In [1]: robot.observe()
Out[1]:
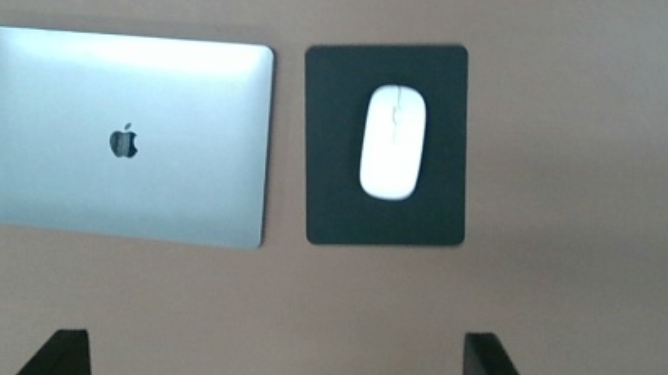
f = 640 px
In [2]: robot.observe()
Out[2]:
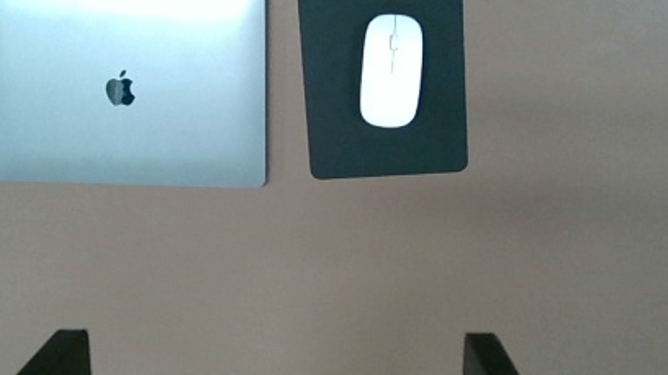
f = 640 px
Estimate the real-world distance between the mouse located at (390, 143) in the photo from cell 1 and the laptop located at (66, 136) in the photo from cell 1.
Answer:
Roughly 338 millimeters.
